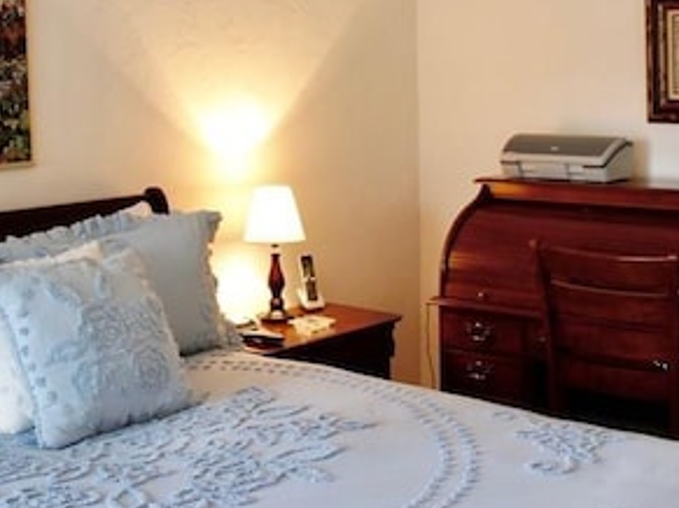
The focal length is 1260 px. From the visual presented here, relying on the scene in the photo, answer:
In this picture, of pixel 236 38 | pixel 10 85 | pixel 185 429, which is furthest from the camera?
pixel 236 38

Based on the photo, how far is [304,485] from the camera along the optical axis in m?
2.36

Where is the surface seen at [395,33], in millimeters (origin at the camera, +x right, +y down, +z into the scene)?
(209, -826, 4687)

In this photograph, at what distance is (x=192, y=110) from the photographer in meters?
3.95

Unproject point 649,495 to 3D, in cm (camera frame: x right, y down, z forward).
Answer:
(56, 43, 229)

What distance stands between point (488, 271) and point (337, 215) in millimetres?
720

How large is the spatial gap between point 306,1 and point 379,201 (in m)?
0.82

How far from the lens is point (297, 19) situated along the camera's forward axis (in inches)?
169

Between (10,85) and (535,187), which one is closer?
(10,85)

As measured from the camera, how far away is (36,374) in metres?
2.63

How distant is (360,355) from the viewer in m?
3.99

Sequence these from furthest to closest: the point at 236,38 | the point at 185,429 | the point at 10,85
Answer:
the point at 236,38
the point at 10,85
the point at 185,429

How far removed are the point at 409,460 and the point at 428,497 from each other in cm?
21

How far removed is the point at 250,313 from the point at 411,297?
92 cm

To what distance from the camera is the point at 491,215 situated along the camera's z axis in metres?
4.14

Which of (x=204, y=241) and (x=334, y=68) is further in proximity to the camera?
(x=334, y=68)

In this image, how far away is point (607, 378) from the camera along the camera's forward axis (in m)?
3.71

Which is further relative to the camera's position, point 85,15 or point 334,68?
point 334,68

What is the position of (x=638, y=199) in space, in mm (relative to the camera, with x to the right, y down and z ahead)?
(921, -170, 3894)

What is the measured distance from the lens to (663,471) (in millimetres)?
2403

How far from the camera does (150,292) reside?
2963mm

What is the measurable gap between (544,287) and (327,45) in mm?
1276

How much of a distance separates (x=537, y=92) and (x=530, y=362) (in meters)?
1.04
